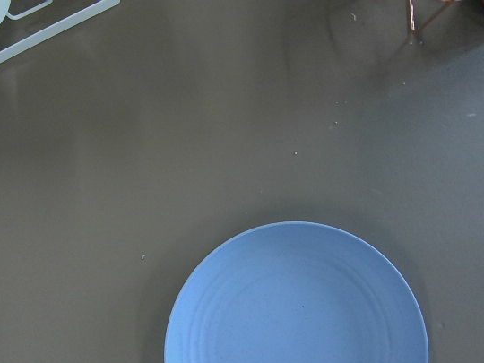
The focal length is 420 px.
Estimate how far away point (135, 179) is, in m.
0.391
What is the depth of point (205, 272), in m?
0.366
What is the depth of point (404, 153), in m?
0.398
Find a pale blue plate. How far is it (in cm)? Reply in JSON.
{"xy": [297, 328], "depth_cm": 37.6}
